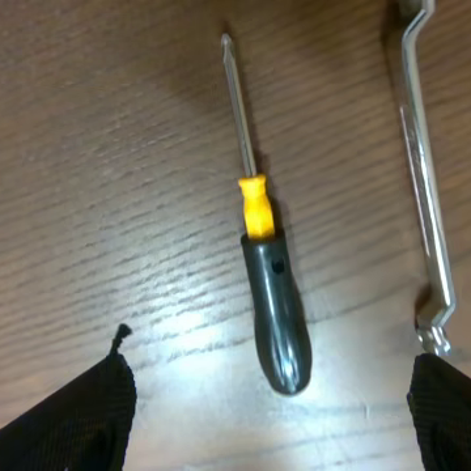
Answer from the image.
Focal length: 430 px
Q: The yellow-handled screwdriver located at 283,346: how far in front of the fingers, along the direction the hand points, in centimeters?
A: 6.9
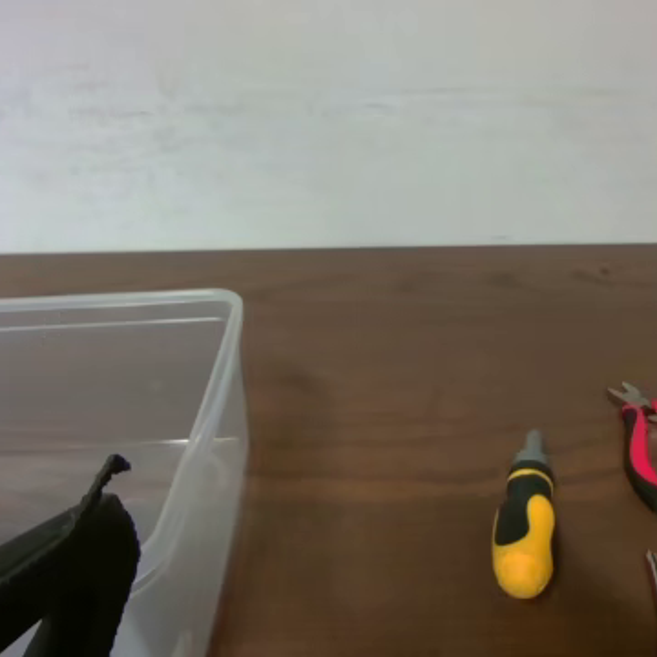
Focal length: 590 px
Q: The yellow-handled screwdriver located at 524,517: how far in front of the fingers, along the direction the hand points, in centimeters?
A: 14.0
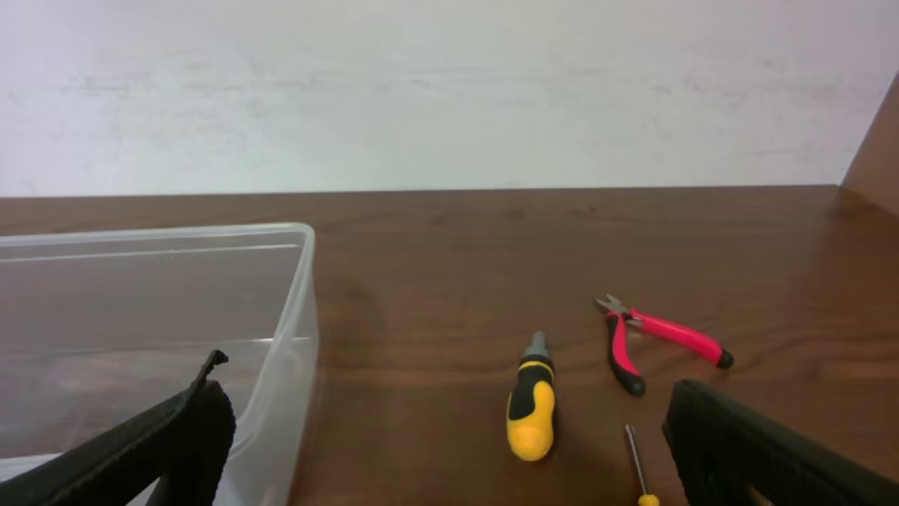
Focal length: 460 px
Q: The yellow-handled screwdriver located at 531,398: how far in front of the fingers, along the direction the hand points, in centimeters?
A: 14.0
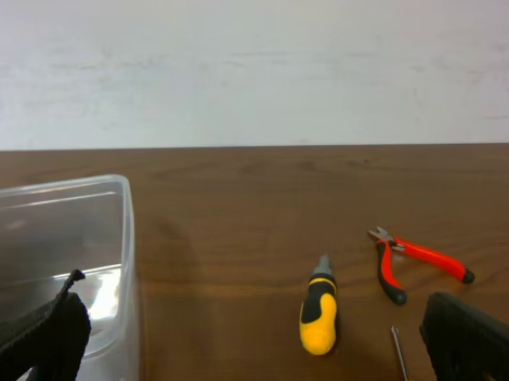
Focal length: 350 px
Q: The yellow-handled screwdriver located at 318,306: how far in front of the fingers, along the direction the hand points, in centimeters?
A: 14.1
